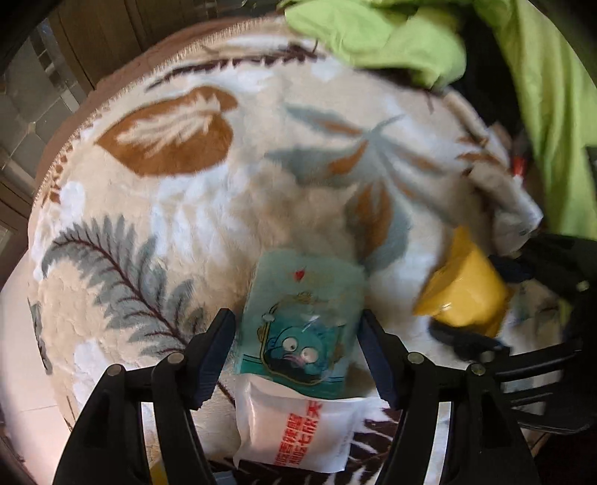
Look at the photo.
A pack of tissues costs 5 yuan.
What's the z-distance of point x=368, y=187 from the camera? -> 5.9 inches
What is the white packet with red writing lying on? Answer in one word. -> Blanket
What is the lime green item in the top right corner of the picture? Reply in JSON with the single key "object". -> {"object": "cloth"}
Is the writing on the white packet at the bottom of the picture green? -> No, the writing on the white packet is red.
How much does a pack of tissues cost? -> A pack of tissues costs 5 yuan.
